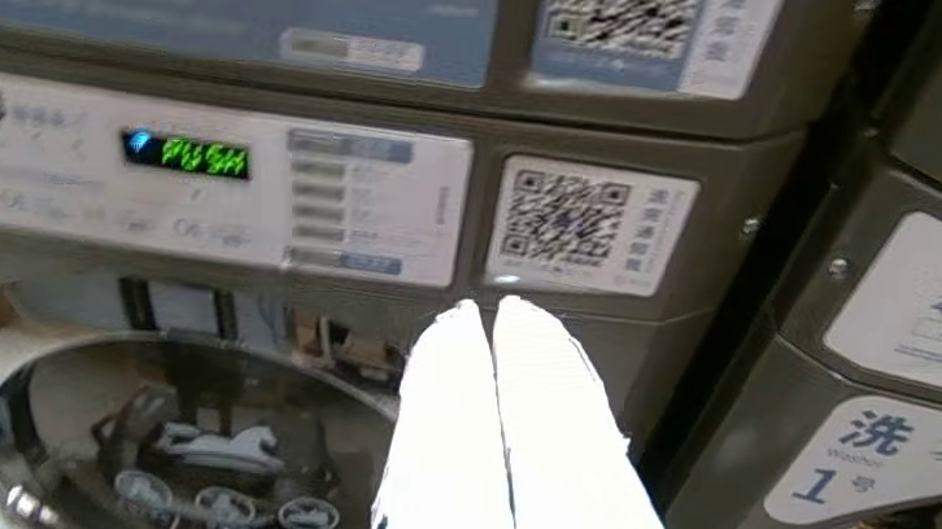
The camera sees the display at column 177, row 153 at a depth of 17.8 in.
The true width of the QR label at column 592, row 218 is 4.0 in.
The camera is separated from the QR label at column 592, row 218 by 18.3 in.
